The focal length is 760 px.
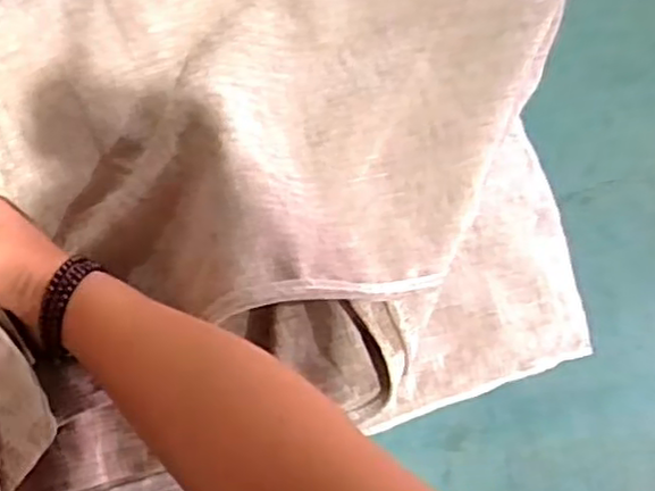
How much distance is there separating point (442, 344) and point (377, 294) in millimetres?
96

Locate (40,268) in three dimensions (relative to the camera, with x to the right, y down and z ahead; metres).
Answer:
(-0.157, 0.012, 0.392)

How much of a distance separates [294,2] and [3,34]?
18.2cm

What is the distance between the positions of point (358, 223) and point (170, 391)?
0.17m

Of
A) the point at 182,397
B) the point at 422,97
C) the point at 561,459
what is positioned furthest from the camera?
the point at 561,459

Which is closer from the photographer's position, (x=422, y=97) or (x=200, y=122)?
(x=200, y=122)

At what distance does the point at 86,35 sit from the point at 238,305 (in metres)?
0.20

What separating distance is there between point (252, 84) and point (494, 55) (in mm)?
144

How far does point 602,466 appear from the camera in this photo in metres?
0.70

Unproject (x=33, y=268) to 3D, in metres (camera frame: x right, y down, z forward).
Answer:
(-0.160, 0.012, 0.390)

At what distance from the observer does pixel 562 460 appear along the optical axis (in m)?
0.70

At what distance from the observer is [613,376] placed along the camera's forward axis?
71.9 cm

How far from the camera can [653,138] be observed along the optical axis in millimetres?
753

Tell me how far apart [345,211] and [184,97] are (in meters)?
0.12

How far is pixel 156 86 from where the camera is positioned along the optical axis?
469mm

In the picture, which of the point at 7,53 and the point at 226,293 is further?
the point at 7,53

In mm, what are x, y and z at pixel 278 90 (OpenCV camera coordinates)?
(-33, -93, 476)

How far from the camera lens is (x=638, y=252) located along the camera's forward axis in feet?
2.39

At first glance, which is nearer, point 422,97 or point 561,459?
point 422,97

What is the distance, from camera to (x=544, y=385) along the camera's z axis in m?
0.69

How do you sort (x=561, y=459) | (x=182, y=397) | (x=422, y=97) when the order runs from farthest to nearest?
(x=561, y=459) > (x=422, y=97) > (x=182, y=397)

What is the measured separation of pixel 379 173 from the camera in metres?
0.47

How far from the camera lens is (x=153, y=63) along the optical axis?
0.47 m
